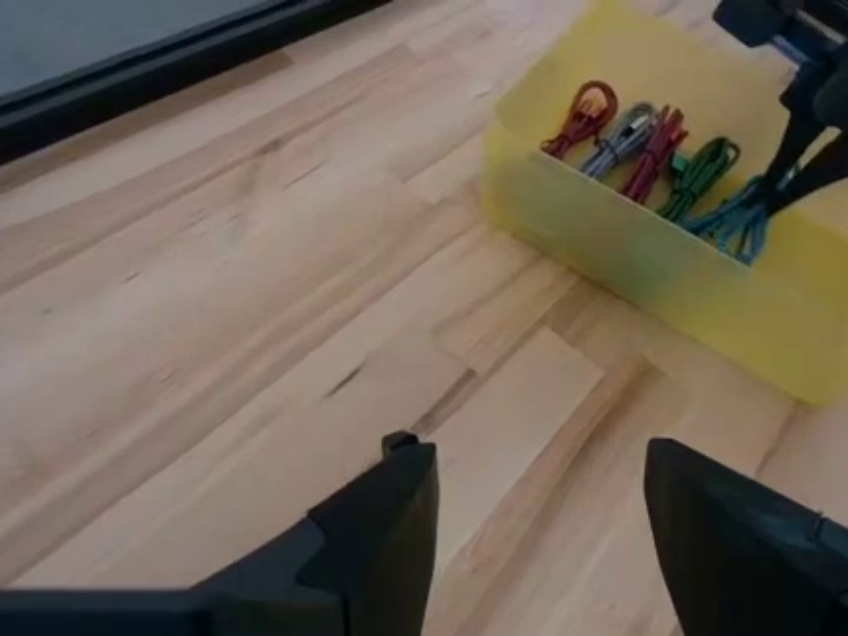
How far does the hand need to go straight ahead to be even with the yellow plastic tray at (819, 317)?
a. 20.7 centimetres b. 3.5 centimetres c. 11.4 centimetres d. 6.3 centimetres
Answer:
a.
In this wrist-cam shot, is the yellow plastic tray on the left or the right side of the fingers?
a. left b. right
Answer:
b.
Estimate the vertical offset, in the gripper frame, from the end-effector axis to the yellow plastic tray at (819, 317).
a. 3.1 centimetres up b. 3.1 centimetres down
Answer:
b.
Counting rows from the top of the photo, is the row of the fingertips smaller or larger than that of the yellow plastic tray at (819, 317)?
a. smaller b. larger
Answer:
b.
